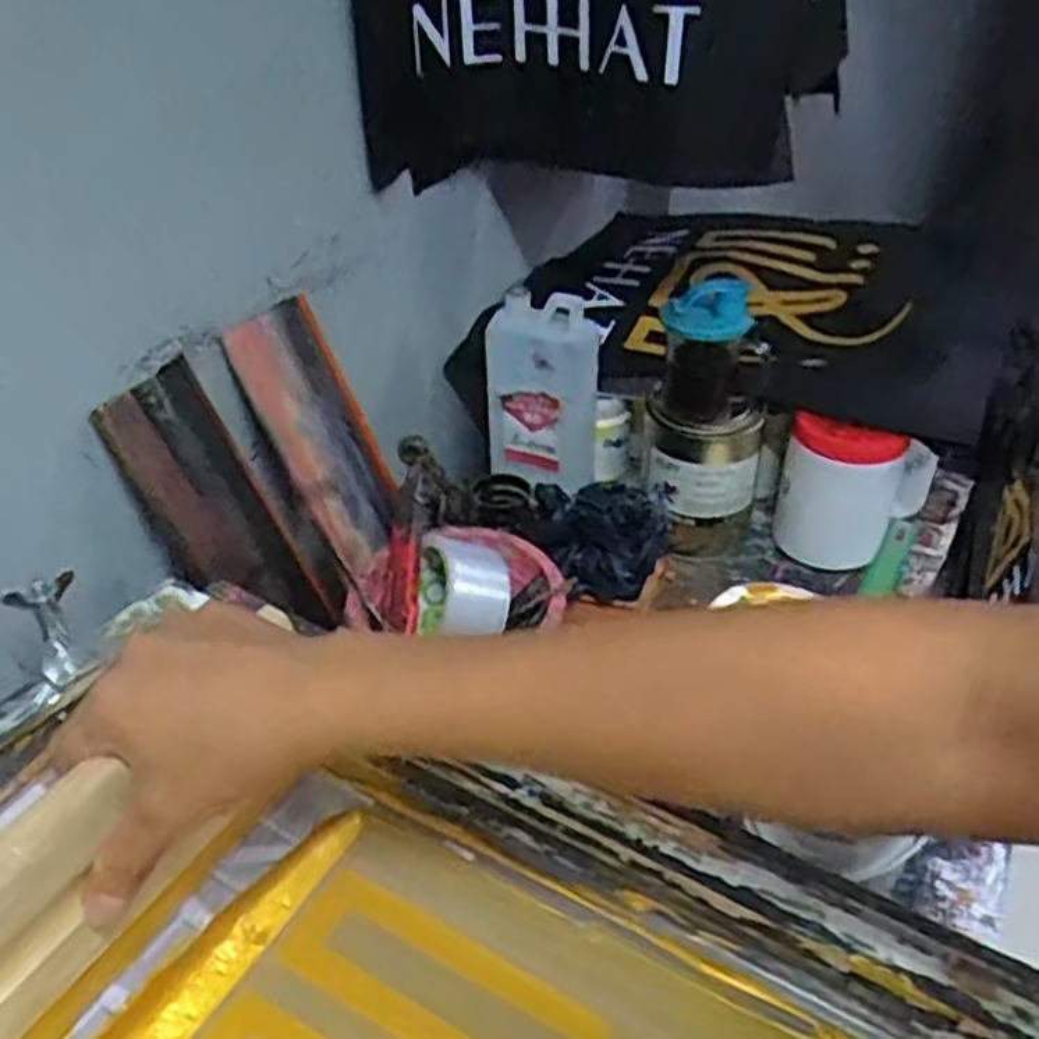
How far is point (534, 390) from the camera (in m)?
0.93
